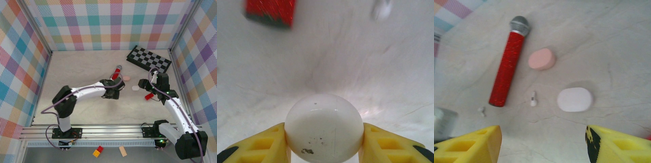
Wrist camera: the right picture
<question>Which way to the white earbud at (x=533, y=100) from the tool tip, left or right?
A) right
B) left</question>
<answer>B) left</answer>
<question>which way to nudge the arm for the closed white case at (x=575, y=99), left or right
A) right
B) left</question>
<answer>A) right</answer>
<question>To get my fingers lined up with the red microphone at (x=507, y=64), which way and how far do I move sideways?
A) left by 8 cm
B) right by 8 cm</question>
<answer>A) left by 8 cm</answer>
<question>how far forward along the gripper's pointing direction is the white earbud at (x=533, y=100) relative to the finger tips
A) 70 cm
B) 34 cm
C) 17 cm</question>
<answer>C) 17 cm</answer>
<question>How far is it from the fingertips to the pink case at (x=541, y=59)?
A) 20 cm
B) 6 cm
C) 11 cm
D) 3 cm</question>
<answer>A) 20 cm</answer>
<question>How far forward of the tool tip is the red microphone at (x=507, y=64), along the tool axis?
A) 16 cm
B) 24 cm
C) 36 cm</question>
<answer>B) 24 cm</answer>
